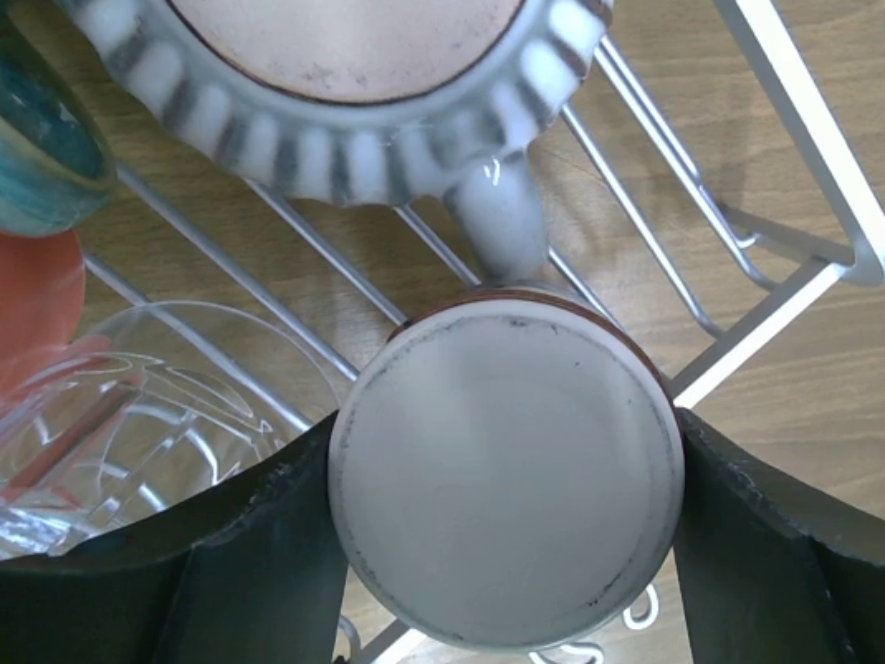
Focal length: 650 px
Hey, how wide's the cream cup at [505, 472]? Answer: 6.5 cm
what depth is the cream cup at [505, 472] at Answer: 11.7 cm
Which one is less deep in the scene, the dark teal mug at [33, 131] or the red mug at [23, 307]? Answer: The dark teal mug
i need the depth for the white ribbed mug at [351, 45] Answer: 9.7 cm
